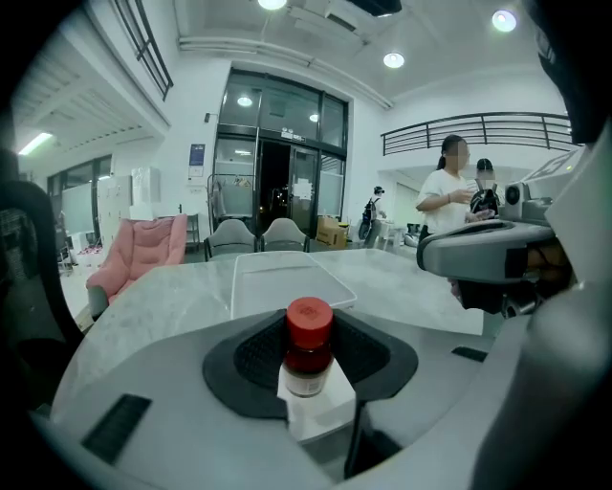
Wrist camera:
camera depth of the blue sign (meters): 2.34
